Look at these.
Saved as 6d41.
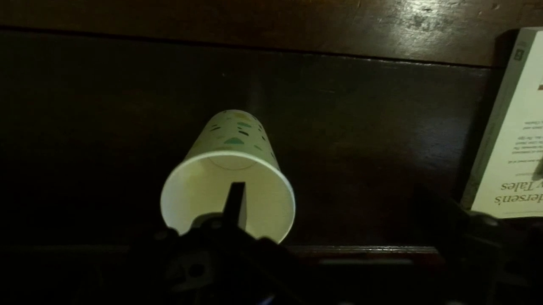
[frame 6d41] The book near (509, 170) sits thirty-two centimetres from the camera.
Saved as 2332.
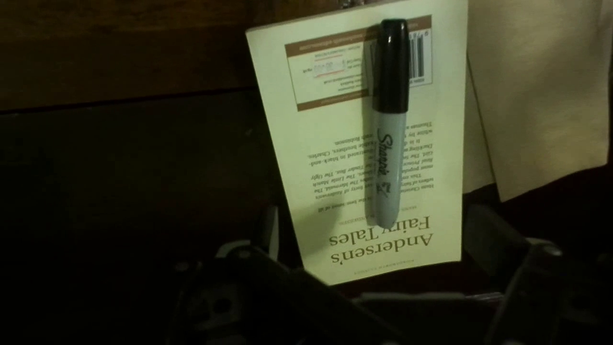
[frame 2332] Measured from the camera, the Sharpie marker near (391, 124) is twenty-one centimetres away.
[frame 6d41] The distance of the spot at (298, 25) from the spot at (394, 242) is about twenty-eight centimetres.
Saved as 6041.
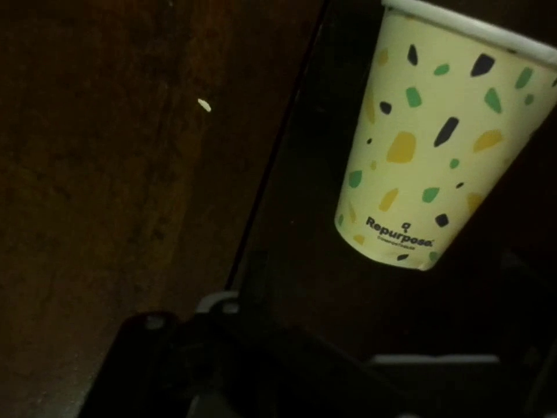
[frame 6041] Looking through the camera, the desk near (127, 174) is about twenty-six centimetres away.
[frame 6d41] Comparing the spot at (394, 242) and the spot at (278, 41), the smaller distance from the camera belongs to the spot at (278, 41).
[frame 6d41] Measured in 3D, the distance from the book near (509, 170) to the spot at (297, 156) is twenty-two centimetres.
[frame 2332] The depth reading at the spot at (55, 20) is twenty centimetres.
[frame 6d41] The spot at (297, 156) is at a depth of thirty-two centimetres.
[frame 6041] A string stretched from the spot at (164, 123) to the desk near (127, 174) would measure four centimetres.
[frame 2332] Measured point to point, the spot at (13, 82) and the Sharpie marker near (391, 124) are twenty-three centimetres apart.
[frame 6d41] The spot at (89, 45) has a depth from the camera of twenty-five centimetres.
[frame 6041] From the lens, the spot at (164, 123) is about twenty-four centimetres away.
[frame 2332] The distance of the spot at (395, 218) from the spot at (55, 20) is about twenty-four centimetres.
